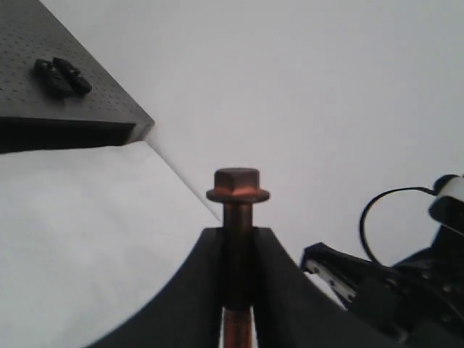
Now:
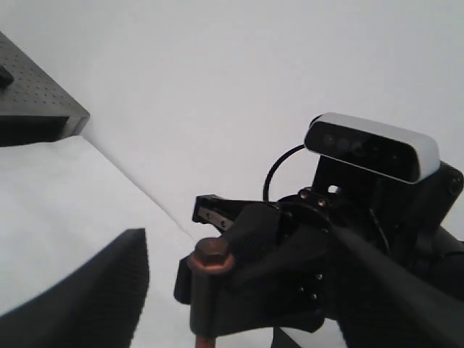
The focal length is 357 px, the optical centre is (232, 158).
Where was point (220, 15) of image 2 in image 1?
[283, 30]
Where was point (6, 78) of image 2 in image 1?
[85, 87]
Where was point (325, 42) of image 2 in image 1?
[391, 57]
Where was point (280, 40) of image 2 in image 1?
[344, 55]
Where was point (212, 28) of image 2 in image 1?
[274, 43]
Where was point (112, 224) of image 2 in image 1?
[168, 227]
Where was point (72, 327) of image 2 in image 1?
on the gripper
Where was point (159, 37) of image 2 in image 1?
[222, 51]
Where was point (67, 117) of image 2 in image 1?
[134, 124]
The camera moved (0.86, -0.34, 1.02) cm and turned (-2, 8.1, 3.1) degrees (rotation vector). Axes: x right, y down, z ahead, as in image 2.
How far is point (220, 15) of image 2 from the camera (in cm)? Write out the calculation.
Match in image 1: (283, 30)
Lens distortion: small
Without the rotation = (283, 30) rotated by (2, -8.1, -3.1) degrees = (225, 16)
Disparity in x = 225 - 220 = 5 px, too small to triangulate
Estimated depth ≈ 67.0 cm
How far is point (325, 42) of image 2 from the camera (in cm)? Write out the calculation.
Match in image 1: (391, 57)
Lens distortion: small
Without the rotation = (391, 57) rotated by (2, -8.1, -3.1) degrees = (329, 42)
Disparity in x = 329 - 325 = 4 px, too small to triangulate
Estimated depth ≈ 62.5 cm
